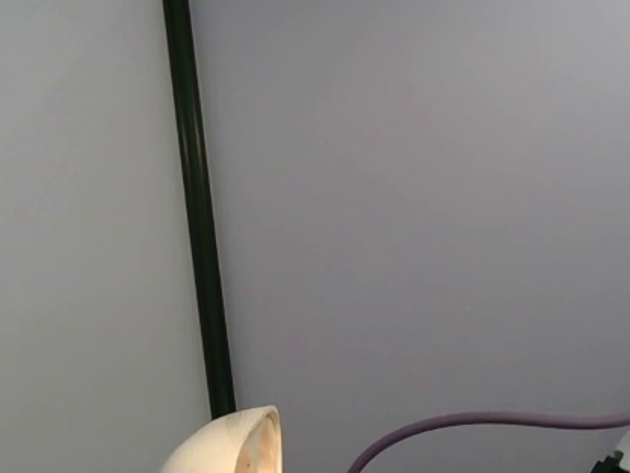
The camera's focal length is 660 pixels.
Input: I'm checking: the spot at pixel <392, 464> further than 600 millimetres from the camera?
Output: Yes
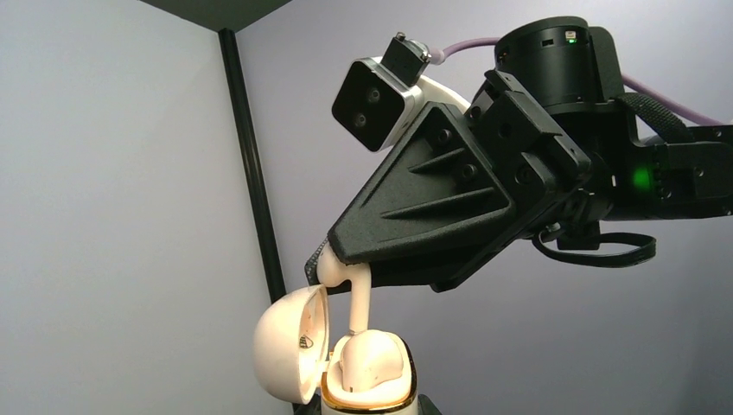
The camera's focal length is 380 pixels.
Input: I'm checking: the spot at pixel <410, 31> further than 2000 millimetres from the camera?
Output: No
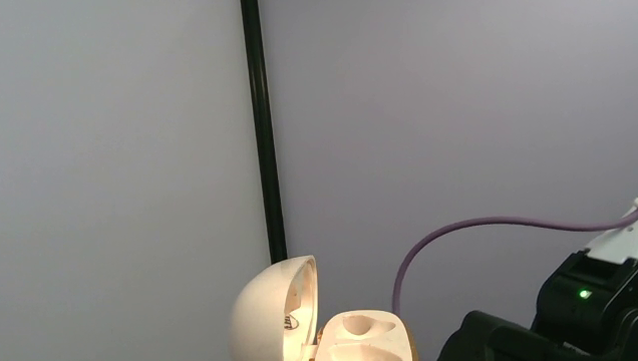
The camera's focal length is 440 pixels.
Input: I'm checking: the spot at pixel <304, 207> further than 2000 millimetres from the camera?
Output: No
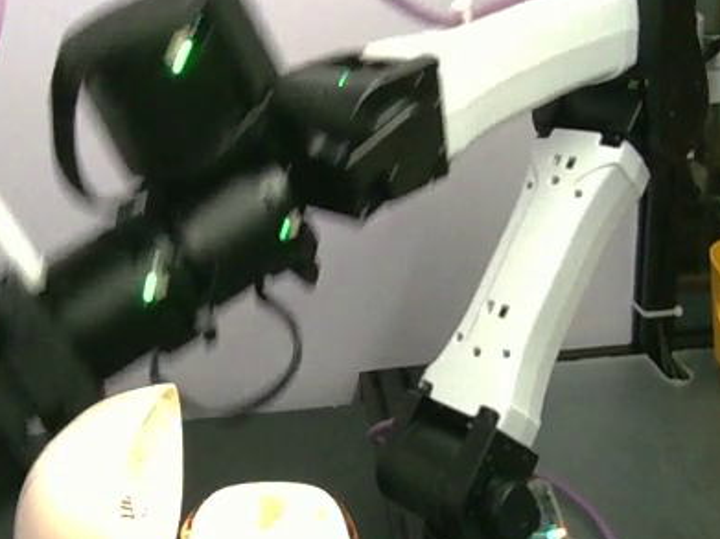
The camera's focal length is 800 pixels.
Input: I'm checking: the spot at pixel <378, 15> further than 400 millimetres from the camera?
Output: Yes
